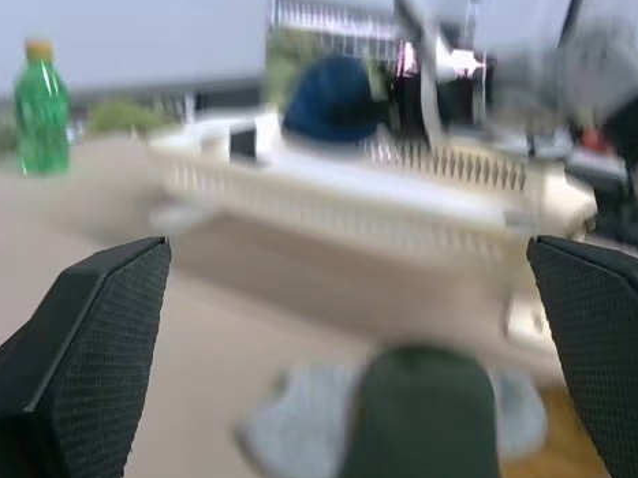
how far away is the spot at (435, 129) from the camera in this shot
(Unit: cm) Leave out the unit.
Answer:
37.9
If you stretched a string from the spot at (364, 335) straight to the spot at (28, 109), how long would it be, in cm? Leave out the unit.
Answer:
42.9
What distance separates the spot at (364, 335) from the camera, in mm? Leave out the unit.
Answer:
395
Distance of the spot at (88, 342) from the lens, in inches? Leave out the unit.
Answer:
2.6
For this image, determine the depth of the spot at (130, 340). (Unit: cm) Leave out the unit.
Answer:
8.0
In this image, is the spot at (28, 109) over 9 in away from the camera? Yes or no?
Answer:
Yes.
